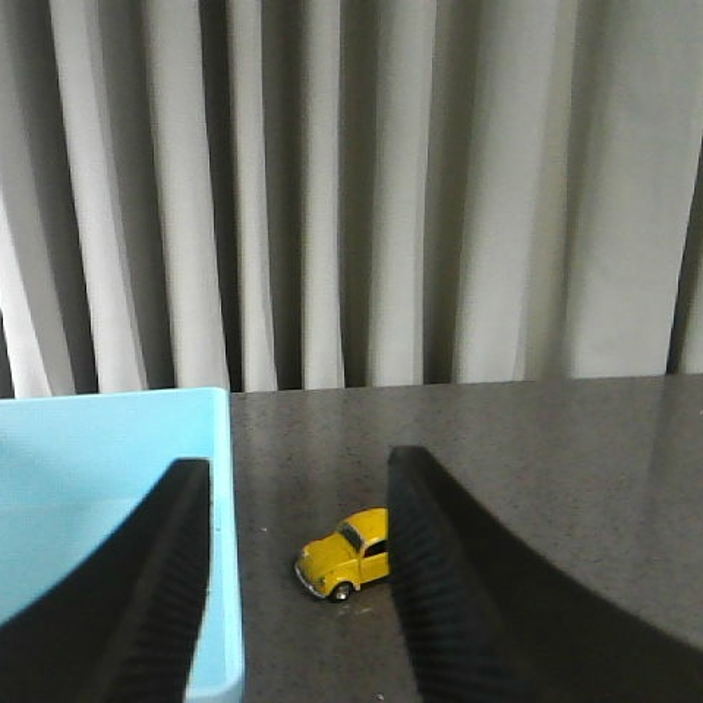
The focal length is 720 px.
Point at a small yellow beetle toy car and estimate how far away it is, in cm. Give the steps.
Pixel: (340, 563)
Edge pixels: (335, 531), (365, 583)
Apparent size = sqrt((365 - 335)^2 + (583 - 531)^2) = 60 px
Physical size: about 4.4 cm
Depth = focal length * physical size / apparent size = 720 * 4.4 / 60 = 52.8 cm
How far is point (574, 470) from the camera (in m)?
0.678
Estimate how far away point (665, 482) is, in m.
0.648
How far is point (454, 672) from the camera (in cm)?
8.2
